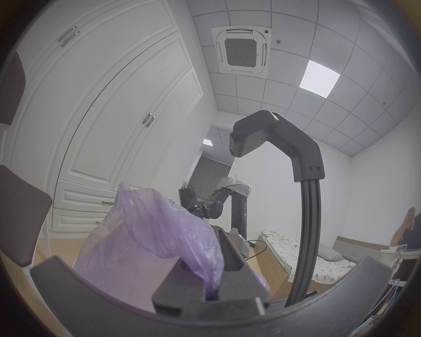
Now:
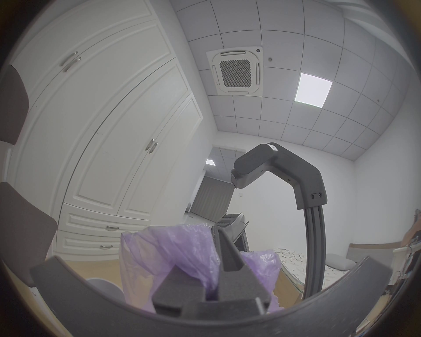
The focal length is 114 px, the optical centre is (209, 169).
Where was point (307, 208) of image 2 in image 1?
[304, 181]
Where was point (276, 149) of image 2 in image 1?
[277, 119]
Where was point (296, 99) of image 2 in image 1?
[301, 86]
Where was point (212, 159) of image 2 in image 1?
[210, 139]
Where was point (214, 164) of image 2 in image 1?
[211, 145]
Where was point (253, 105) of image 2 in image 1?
[256, 87]
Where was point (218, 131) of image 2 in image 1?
[218, 111]
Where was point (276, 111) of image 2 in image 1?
[279, 95]
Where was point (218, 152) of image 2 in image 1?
[217, 132]
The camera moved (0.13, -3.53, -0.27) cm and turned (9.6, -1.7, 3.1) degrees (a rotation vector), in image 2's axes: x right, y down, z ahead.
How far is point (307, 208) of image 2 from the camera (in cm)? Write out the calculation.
Match in image 1: (304, 181)
Lens distortion: too large to triangulate
Estimated depth ~ 17.7 cm
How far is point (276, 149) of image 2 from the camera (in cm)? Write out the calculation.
Match in image 1: (277, 119)
Lens distortion: too large to triangulate
Estimated depth ~ 21.6 cm
